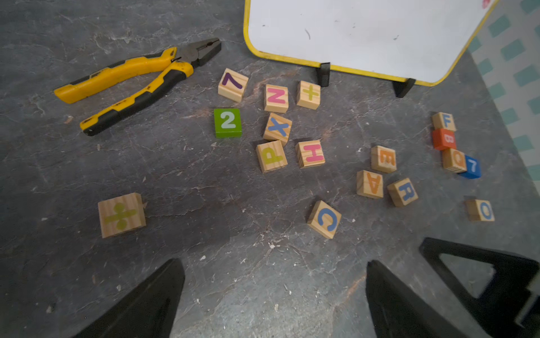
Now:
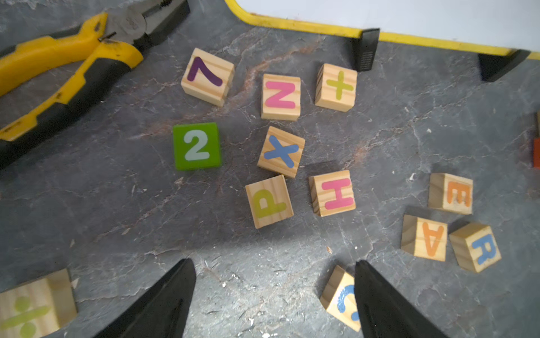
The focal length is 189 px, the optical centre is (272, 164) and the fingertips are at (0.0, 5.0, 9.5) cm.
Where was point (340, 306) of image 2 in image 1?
[319, 221]
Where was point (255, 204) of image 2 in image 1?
[264, 155]
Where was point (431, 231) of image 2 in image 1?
[373, 178]
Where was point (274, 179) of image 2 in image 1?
[274, 142]
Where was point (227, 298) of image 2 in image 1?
[246, 220]
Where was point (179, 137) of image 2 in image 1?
[218, 114]
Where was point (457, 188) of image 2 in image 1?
[385, 154]
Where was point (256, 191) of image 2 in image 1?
[264, 148]
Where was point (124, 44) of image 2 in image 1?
[186, 63]
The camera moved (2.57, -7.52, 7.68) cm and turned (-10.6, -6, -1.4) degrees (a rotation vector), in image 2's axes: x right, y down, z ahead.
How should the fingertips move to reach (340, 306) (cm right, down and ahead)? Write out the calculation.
In image 1: (319, 221)
Lens distortion: small
With the camera's turn undone = (319, 221) rotated by (10.6, 6, 1.4) degrees = (337, 187)
Disparity in y = 187 - 306 = -119 px
Pixels from centre = 187 - 164 = 23 px
Depth = (focal length * move down - pixels from centre * move ahead) / disparity = (189 * (-7.52) - 23 * 7.68) / (-119) = (-1421.28 - 176.64) / (-119) = -1597.92 / (-119) = 13.4 cm
Right of the camera ~ 4.8 cm
Down from the camera ~ 9.5 cm
Offset = (right, down, depth) - fingertips = (4.8, 9.5, 13.4) - (0.0, 5.0, 9.5) = (4.8, 4.5, 3.9) cm
Would the fingertips close on that exact spot? no
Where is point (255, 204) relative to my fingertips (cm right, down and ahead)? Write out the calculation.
In image 1: (264, 155)
Lens distortion: small
With the camera's turn undone = (264, 155) rotated by (10.6, 6, 1.4) degrees = (285, 119)
Disparity in y = 119 - 204 = -85 px
Pixels from centre = 119 - 164 = -45 px
Depth = (focal length * move down - pixels from centre * move ahead) / disparity = (189 * (-7.52) - (-45) * 7.68) / (-85) = (-1421.28 - (-345.6)) / (-85) = -1075.68 / (-85) = 12.7 cm
Right of the camera ~ -1.1 cm
Down from the camera ~ 2.5 cm
Offset = (right, down, depth) - fingertips = (-1.1, 2.5, 12.7) - (0.0, 5.0, 9.5) = (-1.1, -2.5, 3.2) cm
Would the fingertips close on that exact spot? no
